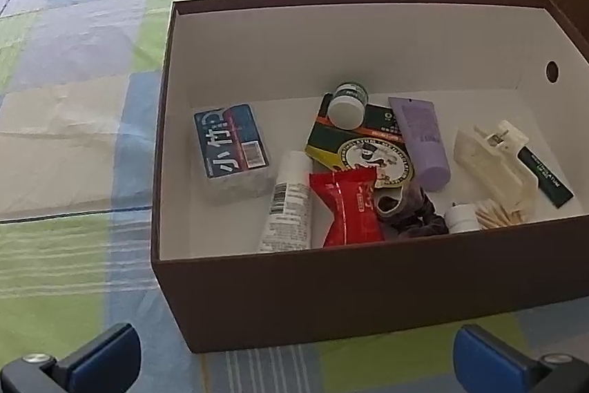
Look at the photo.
Q: To get the purple tube at (422, 141) sliding away from the blue tissue pack, which side of it do I hit, right or left, camera view?
A: left
Q: Sweeping the gripper from the image's left edge toward its right edge, which object does it meet first, the blue tissue pack or the red packet at (351, 206)?
A: the blue tissue pack
Q: Does a tool sliding straight from the white tube at (288, 203) to the purple tube at (422, 141) move toward the image's left edge?
A: no
